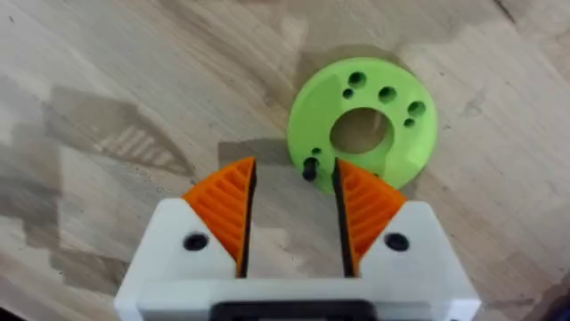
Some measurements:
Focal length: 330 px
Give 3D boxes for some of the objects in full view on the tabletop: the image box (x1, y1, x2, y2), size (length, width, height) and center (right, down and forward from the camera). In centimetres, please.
1. green ring with holes: [287, 58, 437, 192]; [8.5, 7.8, 2.3]; [4.5, -2.2, 19.7] cm

